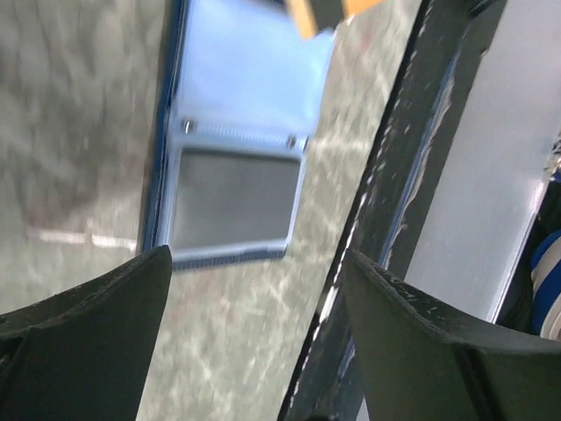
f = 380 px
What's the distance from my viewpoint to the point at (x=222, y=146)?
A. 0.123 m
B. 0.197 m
B
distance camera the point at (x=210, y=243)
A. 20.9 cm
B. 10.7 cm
A
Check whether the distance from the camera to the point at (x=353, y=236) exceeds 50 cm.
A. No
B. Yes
A
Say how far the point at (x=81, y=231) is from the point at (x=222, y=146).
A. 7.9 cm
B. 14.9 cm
A
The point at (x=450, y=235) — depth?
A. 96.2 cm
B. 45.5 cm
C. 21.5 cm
B
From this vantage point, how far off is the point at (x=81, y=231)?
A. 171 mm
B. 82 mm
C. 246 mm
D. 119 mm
A
